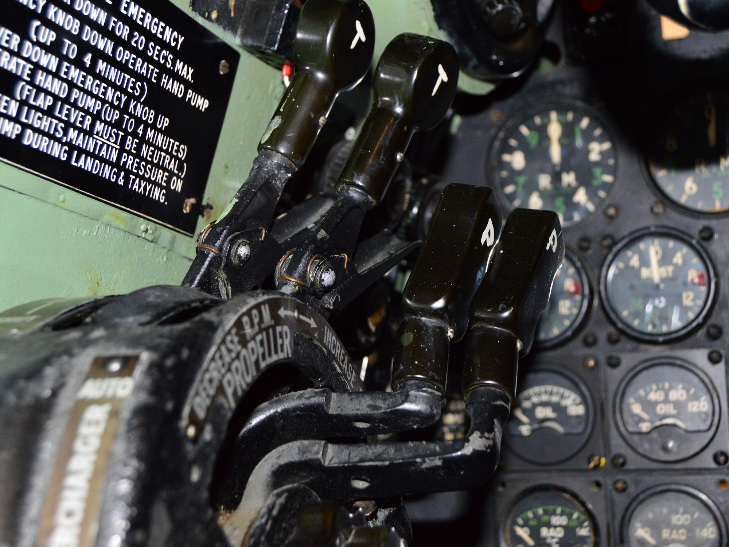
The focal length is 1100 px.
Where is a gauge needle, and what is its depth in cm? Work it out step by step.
Pixel: (554, 138)
Edge pixels: (552, 110), (556, 165)
Size in the image = sqrt((556 - 552)^2 + (165 - 110)^2) = 55 px
Real size: about 3.7 cm
Distance = focal length * real size / size in the image = 1100 * 3.7 / 55 = 74.0 cm
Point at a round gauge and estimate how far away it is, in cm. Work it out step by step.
Pixel: (555, 161)
Edge pixels: (491, 156), (614, 167)
Size in the image = sqrt((614 - 491)^2 + (167 - 156)^2) = 123 px
Real size: about 8.3 cm
Distance = focal length * real size / size in the image = 1100 * 8.3 / 123 = 74.2 cm
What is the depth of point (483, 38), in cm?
58.9
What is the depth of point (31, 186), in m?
0.385
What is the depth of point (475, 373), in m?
0.371
